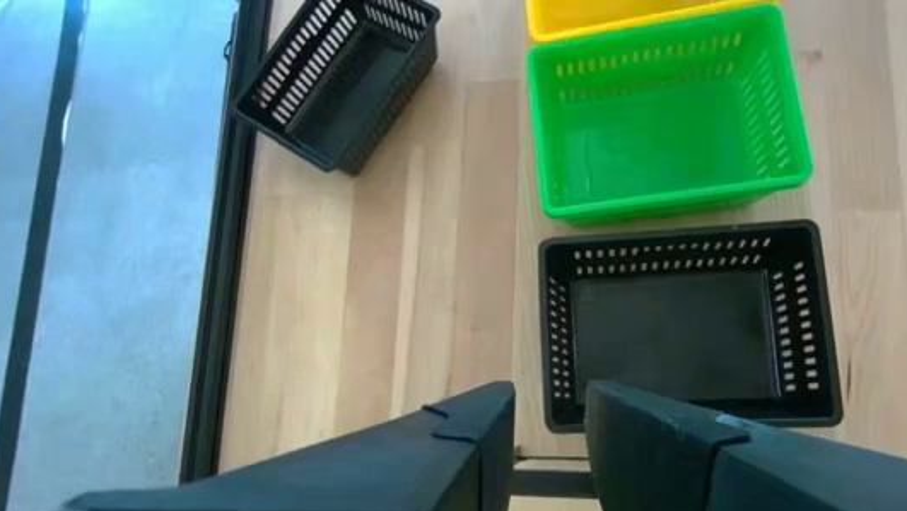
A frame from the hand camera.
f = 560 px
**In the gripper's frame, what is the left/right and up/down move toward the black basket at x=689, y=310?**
Move the gripper 5 inches to the right and 3 inches down.

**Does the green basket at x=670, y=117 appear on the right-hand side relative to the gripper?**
yes

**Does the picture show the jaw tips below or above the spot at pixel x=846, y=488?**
The jaw tips appear above the spot at pixel x=846, y=488 in the picture.

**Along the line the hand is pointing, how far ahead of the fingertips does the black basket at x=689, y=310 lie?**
Roughly 11 inches.

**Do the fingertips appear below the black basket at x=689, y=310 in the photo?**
Yes.

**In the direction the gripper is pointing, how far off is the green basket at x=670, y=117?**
14 inches or so.

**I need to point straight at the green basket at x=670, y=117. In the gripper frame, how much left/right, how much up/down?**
In gripper coordinates, pointing the fingers straight at the green basket at x=670, y=117 calls for a shift of 5 inches to the right and 2 inches up.

